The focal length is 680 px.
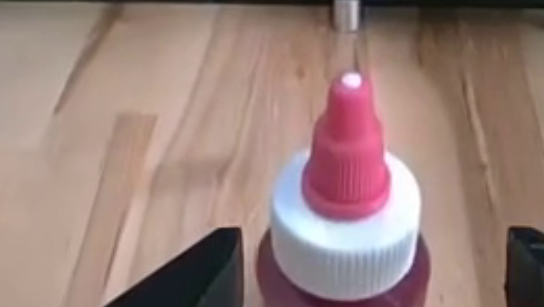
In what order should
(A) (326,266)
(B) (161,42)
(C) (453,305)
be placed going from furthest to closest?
(B) (161,42)
(C) (453,305)
(A) (326,266)

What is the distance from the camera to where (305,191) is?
0.118 m

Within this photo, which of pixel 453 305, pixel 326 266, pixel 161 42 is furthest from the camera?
pixel 161 42

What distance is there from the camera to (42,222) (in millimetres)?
250

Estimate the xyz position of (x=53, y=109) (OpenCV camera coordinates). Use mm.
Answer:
(-92, -19, 295)

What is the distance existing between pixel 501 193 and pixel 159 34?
0.586ft

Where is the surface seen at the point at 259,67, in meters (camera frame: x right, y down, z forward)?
(-0.005, -0.039, 0.310)

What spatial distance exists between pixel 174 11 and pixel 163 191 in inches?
4.93

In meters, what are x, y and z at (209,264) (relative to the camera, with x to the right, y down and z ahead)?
(-0.008, 0.014, 0.090)

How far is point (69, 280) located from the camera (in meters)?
0.230

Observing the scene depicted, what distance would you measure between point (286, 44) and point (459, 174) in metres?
0.110

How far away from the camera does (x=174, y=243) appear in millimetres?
239

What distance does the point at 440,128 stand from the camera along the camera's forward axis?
275 mm

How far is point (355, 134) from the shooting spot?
108mm

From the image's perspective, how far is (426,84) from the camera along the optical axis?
29.7 cm

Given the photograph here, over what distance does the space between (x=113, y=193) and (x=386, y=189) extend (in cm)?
16.2

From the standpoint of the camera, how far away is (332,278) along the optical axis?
0.120 m

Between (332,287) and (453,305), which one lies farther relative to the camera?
(453,305)

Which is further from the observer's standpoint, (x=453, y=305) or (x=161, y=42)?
(x=161, y=42)

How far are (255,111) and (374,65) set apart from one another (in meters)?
0.061

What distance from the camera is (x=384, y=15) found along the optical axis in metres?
0.336

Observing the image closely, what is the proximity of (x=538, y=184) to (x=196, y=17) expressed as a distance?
0.604 feet

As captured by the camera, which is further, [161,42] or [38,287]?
[161,42]
